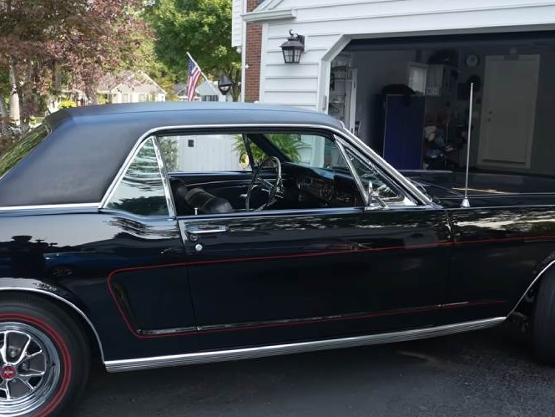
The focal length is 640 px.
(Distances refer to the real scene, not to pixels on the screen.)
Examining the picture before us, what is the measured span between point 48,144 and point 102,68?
5.29 m

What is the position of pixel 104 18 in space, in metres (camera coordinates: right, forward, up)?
(-2.10, 7.53, 2.31)

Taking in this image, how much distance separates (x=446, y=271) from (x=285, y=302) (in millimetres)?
977

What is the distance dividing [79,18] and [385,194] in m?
4.85

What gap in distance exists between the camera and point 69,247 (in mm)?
2954

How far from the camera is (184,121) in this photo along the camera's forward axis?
3332 millimetres

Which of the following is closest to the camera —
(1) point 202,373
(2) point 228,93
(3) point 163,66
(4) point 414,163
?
(1) point 202,373

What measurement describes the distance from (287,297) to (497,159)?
11.4m

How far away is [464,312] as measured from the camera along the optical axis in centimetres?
390

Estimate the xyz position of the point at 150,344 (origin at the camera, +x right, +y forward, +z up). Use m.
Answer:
(-0.64, 3.19, -0.69)

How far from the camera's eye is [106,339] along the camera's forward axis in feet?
10.1

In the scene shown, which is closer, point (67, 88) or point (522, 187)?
point (522, 187)

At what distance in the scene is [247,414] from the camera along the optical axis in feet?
11.2

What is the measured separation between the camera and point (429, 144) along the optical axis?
1318cm

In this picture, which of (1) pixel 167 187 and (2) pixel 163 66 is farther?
(2) pixel 163 66

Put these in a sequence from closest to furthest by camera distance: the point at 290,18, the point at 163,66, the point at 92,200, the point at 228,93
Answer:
1. the point at 92,200
2. the point at 290,18
3. the point at 228,93
4. the point at 163,66

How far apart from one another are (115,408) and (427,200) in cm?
209

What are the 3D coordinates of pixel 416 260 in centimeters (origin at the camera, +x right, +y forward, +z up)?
(75, 365, -28)

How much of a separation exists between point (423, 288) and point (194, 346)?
1335 mm

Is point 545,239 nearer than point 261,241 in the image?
No

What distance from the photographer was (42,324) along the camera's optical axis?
9.65 ft

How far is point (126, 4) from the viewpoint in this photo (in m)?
8.02

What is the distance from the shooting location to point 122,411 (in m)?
3.38
